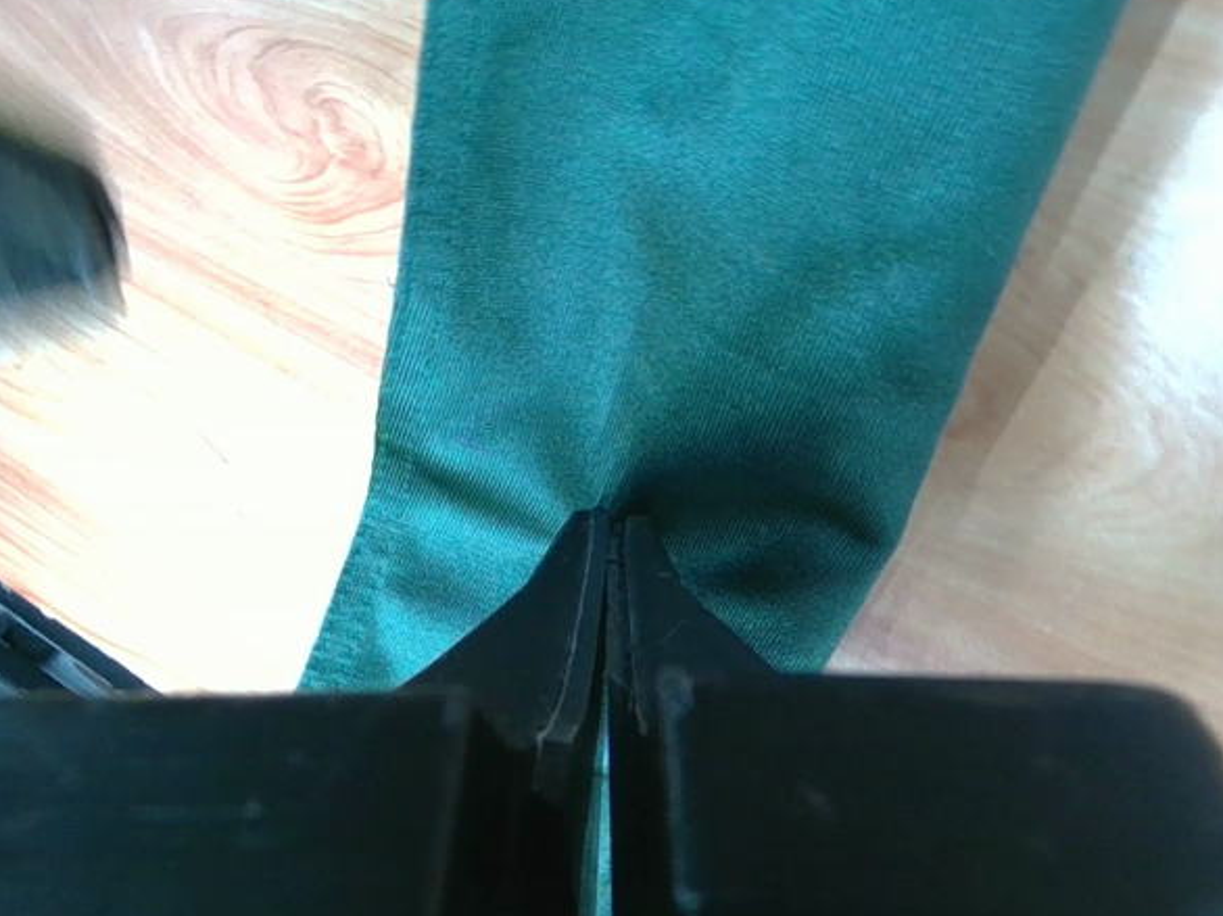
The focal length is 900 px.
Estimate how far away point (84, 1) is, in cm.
16.7
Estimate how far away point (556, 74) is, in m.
0.132
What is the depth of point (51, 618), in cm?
25.3
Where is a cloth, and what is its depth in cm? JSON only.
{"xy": [744, 122], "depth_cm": 12.2}
